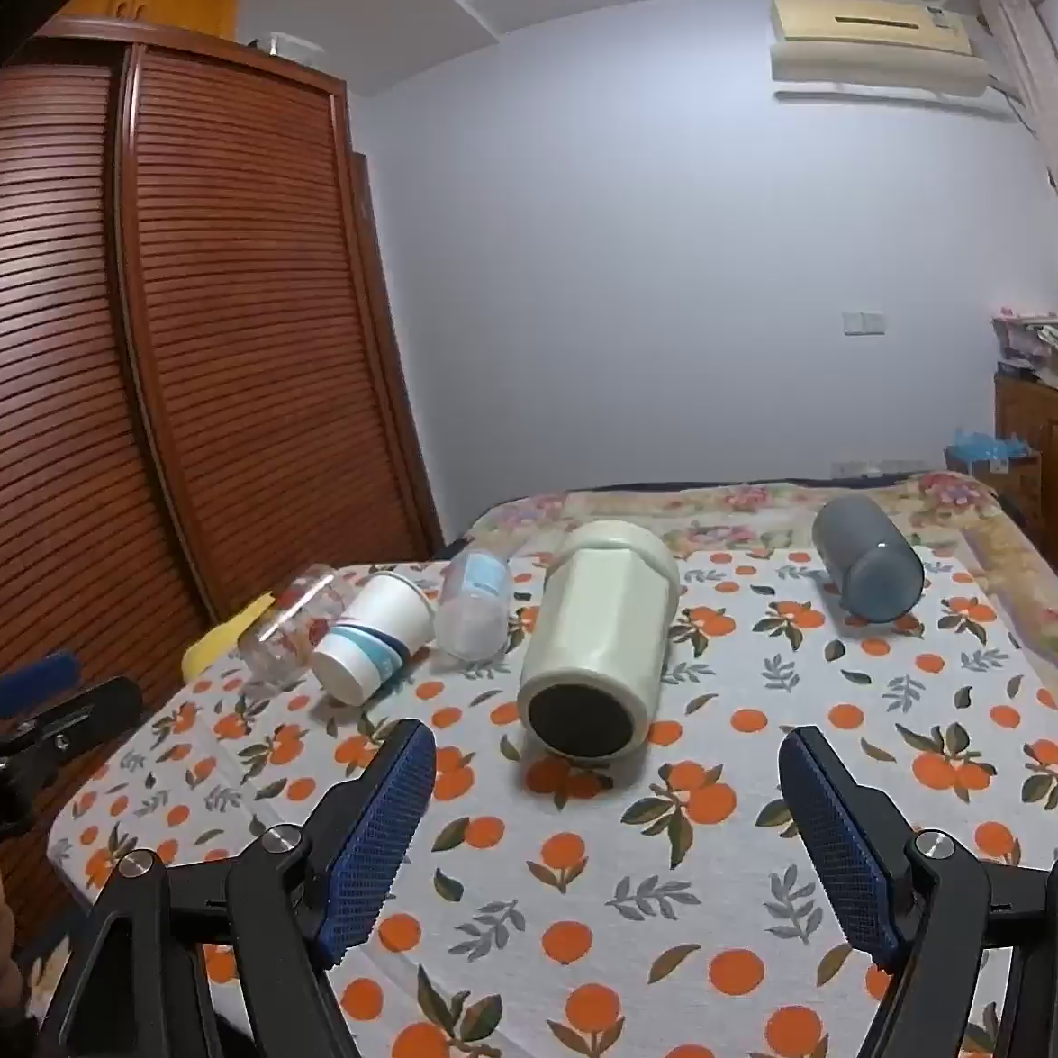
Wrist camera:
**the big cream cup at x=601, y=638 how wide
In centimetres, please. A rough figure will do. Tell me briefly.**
Maybe 7 cm.

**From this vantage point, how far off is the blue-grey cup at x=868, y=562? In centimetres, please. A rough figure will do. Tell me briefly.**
About 34 cm.

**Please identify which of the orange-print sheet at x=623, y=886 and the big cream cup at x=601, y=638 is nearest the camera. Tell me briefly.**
the orange-print sheet

